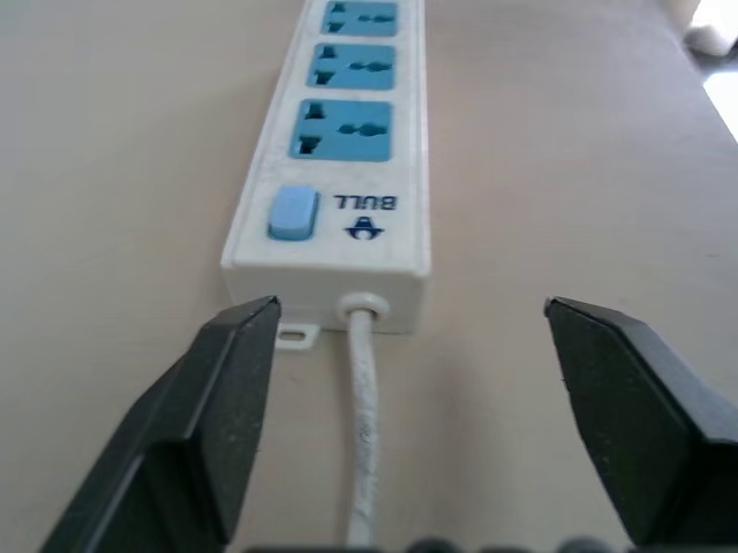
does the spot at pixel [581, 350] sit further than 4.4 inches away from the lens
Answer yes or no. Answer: No.
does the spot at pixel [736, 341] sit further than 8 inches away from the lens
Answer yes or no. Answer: No.
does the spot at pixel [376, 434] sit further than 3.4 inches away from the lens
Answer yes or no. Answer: Yes.
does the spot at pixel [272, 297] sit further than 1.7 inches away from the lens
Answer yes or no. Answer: Yes.
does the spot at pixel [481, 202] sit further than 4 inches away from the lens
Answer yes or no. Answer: Yes.
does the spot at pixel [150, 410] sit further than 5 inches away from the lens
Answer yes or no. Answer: No.
